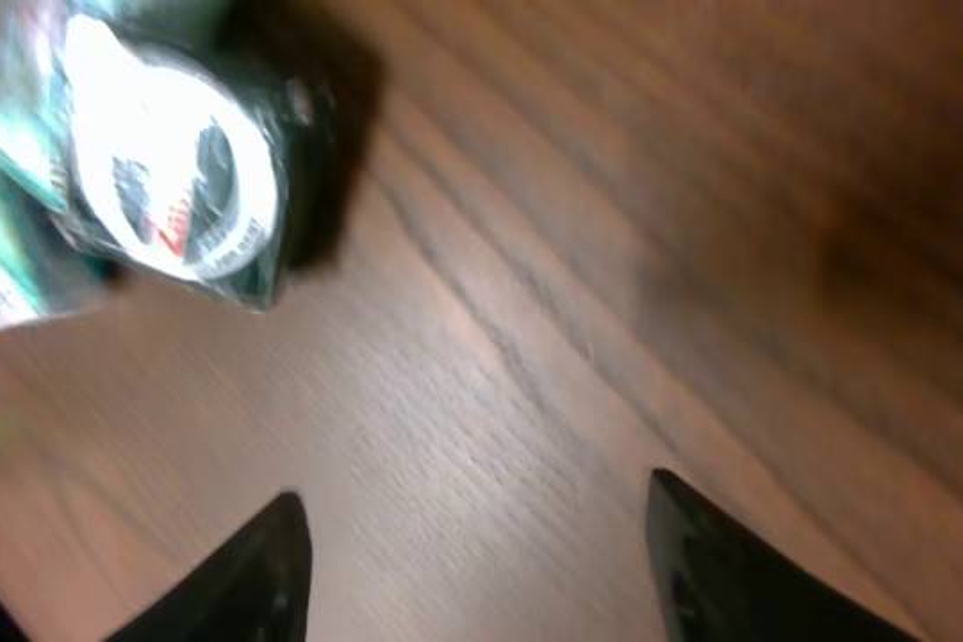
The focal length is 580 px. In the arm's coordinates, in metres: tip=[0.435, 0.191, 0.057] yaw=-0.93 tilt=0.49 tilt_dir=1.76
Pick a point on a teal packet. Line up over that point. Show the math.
Teal packet: at (27, 279)
Going straight down, the gripper lands at: (570, 402)
Error right in the image ≈ -0.192 m
Error up in the image ≈ 0.022 m
Image right, in the arm's axes = (cos(yaw), sin(yaw)) = (cos(-0.93), sin(-0.93)) = (0.598, -0.802)
Image up, in the arm's axes = (-sin(yaw), cos(yaw)) = (0.802, 0.598)
Move = error right × image right + error up × image up = -0.192 × (0.598, -0.802) + 0.022 × (0.802, 0.598) = (-0.097, 0.167) m
Target = tip + move = (0.435, 0.191) + (-0.097, 0.167) = (0.338, 0.358) m
Length of the move = √((-0.097)² + 0.167²) = 0.193 m
Lined up already (within 0.02 m)? 0.193 ≥ 0.02, so no
